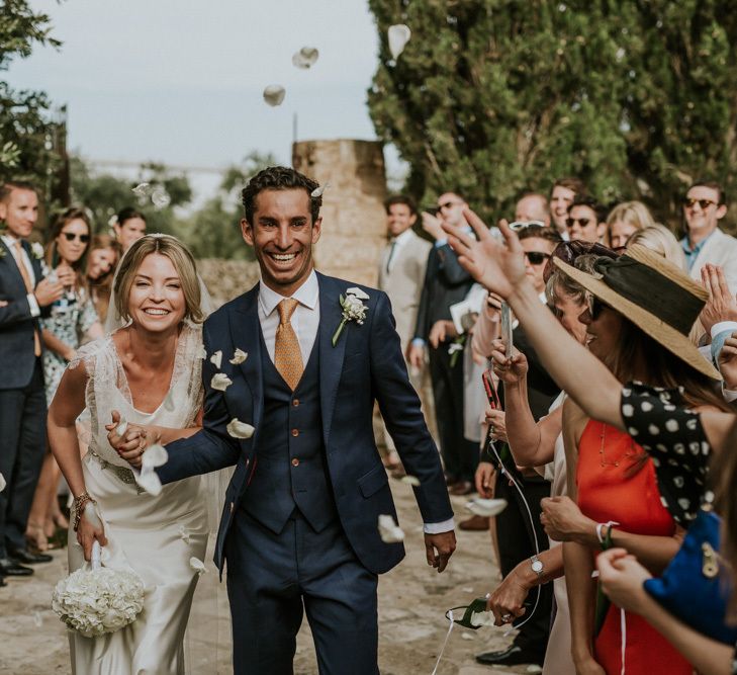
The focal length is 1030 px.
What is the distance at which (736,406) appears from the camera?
2.83 metres

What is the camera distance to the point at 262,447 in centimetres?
348

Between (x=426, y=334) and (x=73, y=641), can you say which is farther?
(x=426, y=334)

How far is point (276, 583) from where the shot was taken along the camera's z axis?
3432mm

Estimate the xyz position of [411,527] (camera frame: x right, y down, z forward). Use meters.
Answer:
(0.34, 1.47, 7.99)

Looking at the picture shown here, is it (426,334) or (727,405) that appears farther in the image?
(426,334)

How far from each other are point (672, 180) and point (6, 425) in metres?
7.86

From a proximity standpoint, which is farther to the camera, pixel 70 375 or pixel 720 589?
pixel 70 375

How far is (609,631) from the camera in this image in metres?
2.88

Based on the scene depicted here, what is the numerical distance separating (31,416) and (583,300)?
14.5 ft

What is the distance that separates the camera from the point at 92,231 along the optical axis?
790 centimetres

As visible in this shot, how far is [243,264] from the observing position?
17016mm

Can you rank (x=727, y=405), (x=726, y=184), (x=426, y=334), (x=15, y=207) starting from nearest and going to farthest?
(x=727, y=405), (x=15, y=207), (x=426, y=334), (x=726, y=184)

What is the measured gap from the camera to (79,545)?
4.06 m

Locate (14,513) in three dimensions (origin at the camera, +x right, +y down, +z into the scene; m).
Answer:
(-2.36, 1.17, 6.87)

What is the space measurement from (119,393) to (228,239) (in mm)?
24448

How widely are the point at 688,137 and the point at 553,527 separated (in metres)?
9.66

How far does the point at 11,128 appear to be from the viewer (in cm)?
757

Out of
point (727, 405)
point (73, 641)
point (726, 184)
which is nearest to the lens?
point (727, 405)

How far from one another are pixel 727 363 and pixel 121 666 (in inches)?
101

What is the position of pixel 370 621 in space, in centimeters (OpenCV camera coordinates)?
(1, 97, 351)

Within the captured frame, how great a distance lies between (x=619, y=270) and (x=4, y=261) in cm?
496

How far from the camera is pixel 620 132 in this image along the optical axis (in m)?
11.7
